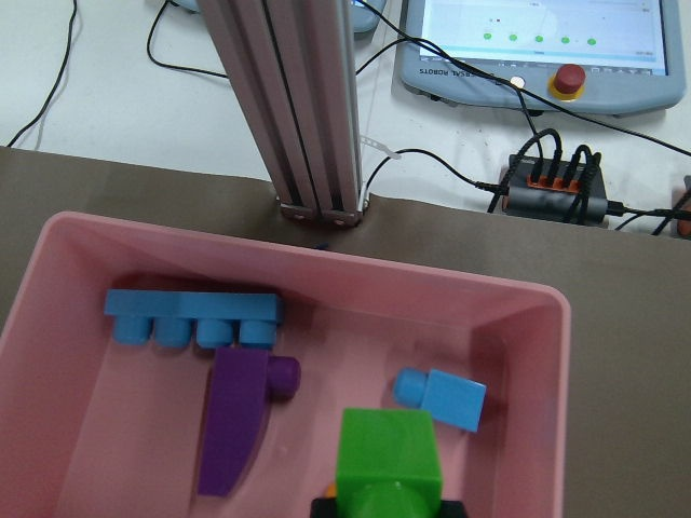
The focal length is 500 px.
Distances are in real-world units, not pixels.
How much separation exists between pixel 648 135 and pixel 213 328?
1.636 ft

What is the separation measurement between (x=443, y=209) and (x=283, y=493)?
248mm

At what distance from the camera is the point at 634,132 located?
54.6 centimetres

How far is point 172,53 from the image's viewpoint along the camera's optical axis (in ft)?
2.037

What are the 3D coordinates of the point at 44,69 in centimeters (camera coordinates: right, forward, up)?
(-38.0, 62.6, 23.7)

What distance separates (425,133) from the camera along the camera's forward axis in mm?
562

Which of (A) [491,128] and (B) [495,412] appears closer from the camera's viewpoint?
(B) [495,412]

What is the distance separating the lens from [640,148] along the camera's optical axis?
54.0 cm

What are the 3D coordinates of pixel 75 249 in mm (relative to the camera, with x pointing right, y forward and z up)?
(-184, 338, 5)

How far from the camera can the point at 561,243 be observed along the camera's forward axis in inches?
15.68

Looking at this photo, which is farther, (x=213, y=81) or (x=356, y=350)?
(x=213, y=81)

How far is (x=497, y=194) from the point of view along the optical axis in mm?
431

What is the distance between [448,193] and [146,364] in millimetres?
338

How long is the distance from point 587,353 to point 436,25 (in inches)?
15.80

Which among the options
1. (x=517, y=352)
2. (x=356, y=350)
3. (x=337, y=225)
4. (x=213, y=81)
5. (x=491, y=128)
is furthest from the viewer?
(x=213, y=81)

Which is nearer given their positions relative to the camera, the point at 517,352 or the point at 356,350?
the point at 517,352

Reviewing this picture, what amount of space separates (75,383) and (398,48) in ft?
1.574

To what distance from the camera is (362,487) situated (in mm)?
148

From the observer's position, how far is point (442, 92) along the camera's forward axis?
0.543 metres

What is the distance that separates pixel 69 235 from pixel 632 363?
404 mm

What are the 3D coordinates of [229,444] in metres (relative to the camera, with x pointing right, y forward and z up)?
(-0.078, 0.333, -0.125)

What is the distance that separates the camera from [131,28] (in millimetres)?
639

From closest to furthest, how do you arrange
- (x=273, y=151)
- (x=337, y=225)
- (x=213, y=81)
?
(x=273, y=151) → (x=337, y=225) → (x=213, y=81)
